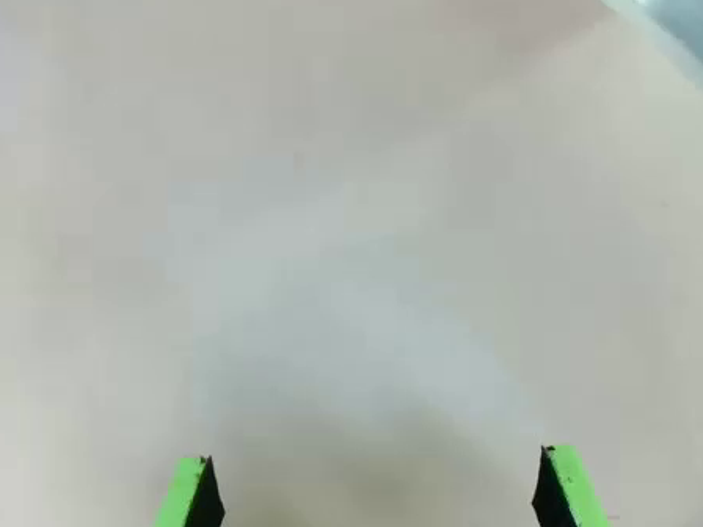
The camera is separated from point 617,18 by 305 mm.
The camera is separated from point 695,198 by 289 mm.
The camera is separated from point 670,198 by 286 mm.
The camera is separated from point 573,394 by 258 mm.
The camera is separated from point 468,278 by 261 mm.
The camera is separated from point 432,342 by 254 mm.
